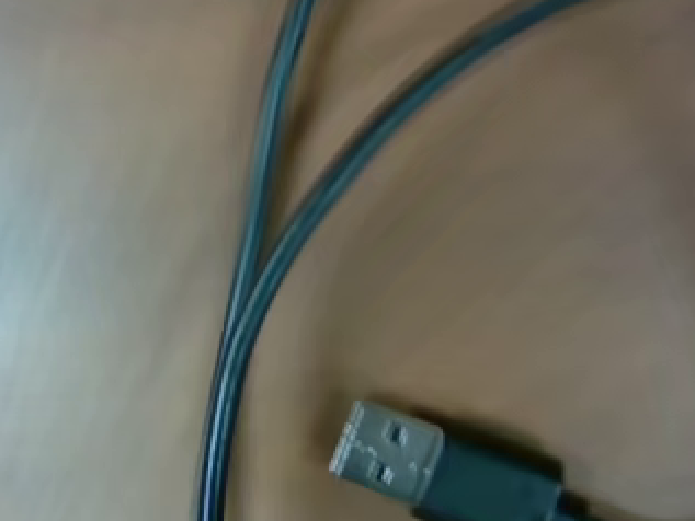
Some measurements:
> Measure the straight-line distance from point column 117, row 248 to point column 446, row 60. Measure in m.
0.060m.
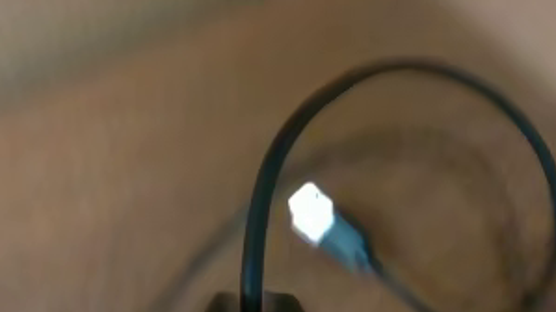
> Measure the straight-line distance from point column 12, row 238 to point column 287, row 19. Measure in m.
0.171m.
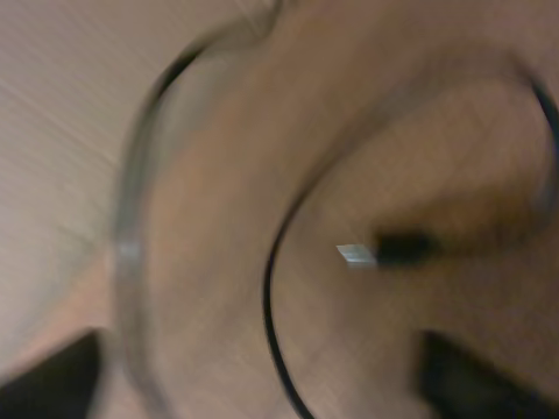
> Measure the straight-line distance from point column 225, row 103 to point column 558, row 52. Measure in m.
0.186m.
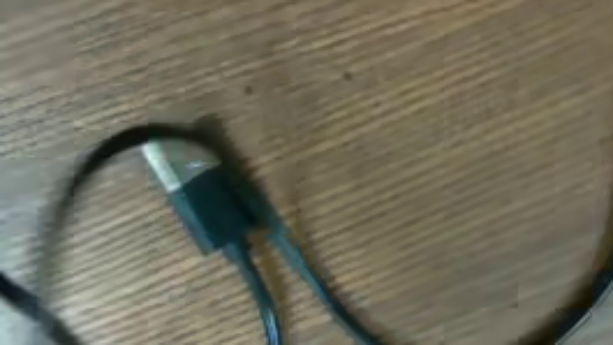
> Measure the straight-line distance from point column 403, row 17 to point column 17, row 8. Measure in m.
0.092m.
